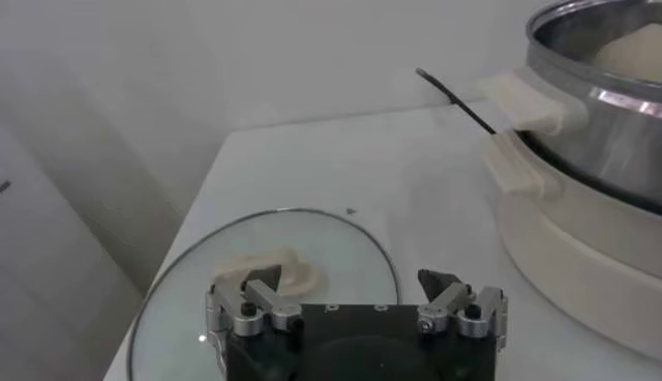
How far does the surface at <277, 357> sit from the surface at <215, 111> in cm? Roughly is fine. 62cm
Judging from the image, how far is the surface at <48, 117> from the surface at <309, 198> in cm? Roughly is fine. 58cm
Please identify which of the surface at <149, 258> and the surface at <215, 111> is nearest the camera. the surface at <215, 111>
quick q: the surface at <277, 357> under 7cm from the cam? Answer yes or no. no
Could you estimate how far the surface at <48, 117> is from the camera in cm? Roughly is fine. 67cm
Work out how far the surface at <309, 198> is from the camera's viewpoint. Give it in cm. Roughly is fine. 50cm
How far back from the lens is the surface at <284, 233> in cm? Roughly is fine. 44cm
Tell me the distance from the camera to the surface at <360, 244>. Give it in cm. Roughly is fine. 41cm
